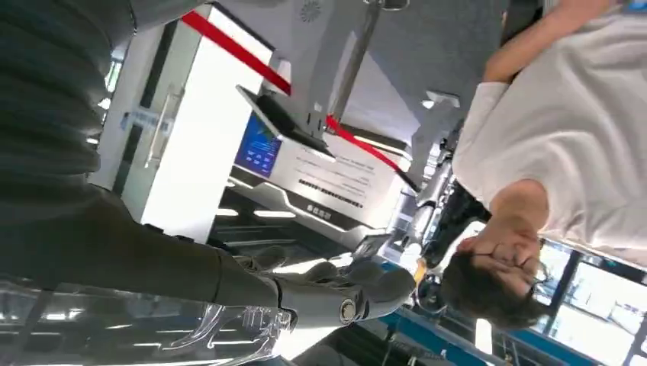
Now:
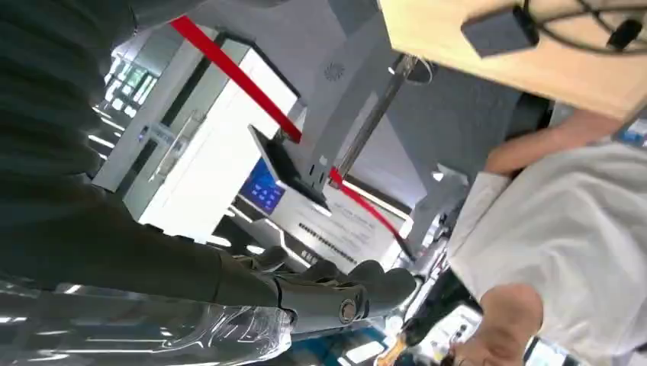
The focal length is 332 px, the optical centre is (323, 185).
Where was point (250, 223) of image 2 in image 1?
[251, 189]
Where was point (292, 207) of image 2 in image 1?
[289, 166]
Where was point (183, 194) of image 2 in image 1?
[181, 172]
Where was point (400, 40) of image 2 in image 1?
out of view
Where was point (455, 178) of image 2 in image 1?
[446, 103]
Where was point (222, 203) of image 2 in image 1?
[220, 177]
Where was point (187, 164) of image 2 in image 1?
[178, 142]
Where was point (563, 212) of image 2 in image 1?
[566, 106]
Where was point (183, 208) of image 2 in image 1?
[185, 186]
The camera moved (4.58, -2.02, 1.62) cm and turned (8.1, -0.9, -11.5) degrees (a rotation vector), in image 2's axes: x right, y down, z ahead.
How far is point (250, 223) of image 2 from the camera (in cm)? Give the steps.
In image 1: (251, 189)
Lens distortion: small
Without the rotation = (251, 189) rotated by (-8.1, 0.9, 11.5) degrees = (252, 222)
Disparity in x = 252 - 250 = 2 px, too small to triangulate
Estimated depth: about 820.1 cm
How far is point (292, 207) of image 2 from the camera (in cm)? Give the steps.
In image 1: (289, 166)
Lens distortion: small
Without the rotation = (289, 166) rotated by (-8.1, 0.9, 11.5) degrees = (294, 207)
Disparity in x = 294 - 292 = 2 px, too small to triangulate
Estimated depth: about 829.1 cm
